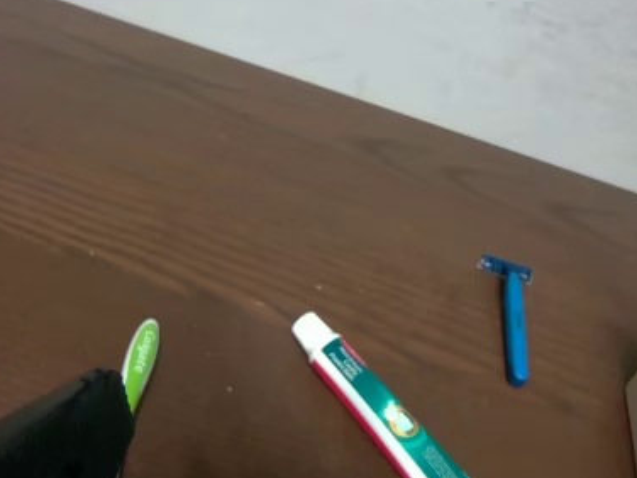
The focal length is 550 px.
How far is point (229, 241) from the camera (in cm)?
36.1
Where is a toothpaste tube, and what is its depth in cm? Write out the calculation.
Position in the image: (424, 463)
Edge pixels: (369, 433), (400, 404)
Size in the image = √((400 - 369)² + (433 - 404)²) = 42 px
Physical size ≈ 2.0 cm
Depth = focal length · physical size / size in the image = 550 · 2.0 / 42 = 26.2 cm
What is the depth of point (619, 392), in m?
0.353
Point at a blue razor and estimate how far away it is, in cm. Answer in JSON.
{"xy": [517, 273], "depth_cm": 40.2}
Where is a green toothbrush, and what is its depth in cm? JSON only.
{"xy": [141, 356], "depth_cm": 26.1}
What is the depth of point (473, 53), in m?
0.573
